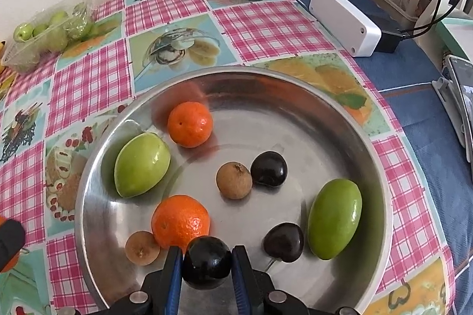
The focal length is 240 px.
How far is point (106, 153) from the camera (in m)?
0.18
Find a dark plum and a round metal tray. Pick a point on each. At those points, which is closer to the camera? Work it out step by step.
Dark plum: at (206, 265), depth ≈ 10.6 cm
Round metal tray: at (262, 111), depth ≈ 19.2 cm
Comparison: 10.6 < 19.2
Closer to the camera: dark plum
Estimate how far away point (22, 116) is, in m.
0.26
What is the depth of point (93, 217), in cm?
16.7
